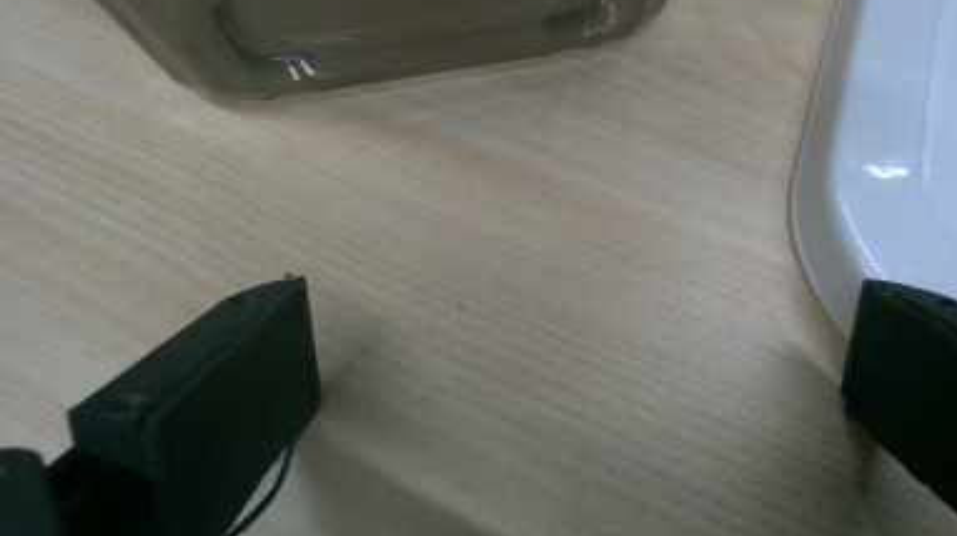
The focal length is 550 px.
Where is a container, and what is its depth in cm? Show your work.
Position in the image: (259, 28)
Endpoints: (126, 28), (635, 28)
Span in the image = 635 − 126 = 509 px
Physical span ≈ 11.0 cm
Depth = focal length × physical span / span in the image = 550 × 11.0 / 509 = 11.9 cm
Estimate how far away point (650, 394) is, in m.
0.098
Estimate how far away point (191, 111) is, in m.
0.127
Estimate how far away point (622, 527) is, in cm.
8.9
